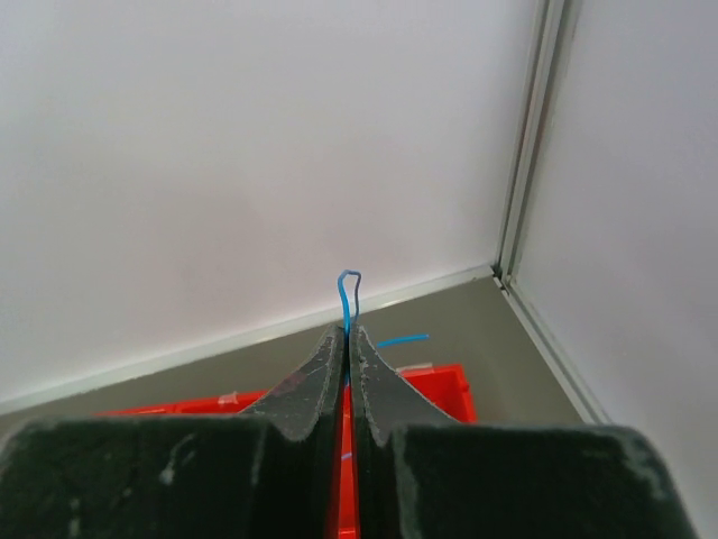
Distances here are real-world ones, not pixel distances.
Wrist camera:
distance from point [698, 363] to point [184, 217] is roughly 0.580 meters
The actual distance between point [691, 359] and point [496, 308] is close to 0.287 meters.
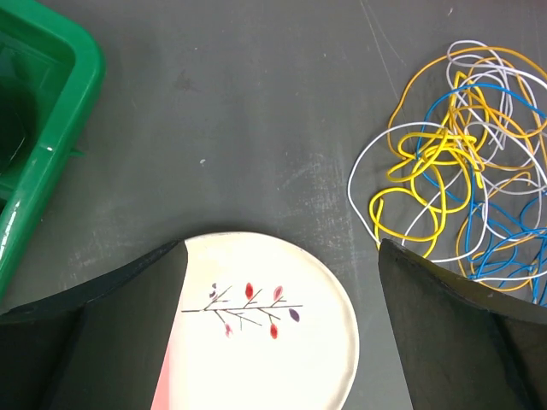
distance from point [12, 254] to point [364, 376] is roughly 0.280 meters
The actual distance between point [300, 36] and point [456, 371] is close to 0.238 meters.
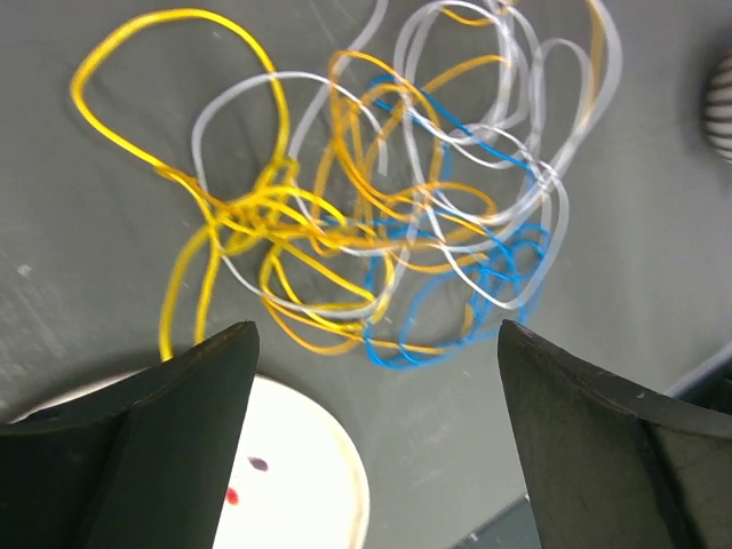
distance from point [368, 336] to point [125, 510] is roughly 0.180 meters
The actual distance between point [26, 183] and point [173, 532] is close to 0.150 meters.
